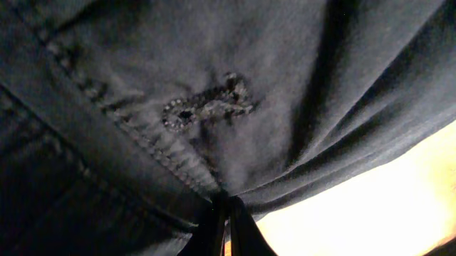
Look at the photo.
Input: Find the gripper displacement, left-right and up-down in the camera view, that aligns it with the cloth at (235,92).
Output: 3 mm to the right, then 48 mm up
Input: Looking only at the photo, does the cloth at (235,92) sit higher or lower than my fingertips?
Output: higher
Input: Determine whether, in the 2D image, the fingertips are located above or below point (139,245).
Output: above
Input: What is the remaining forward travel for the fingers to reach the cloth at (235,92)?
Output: 6 mm
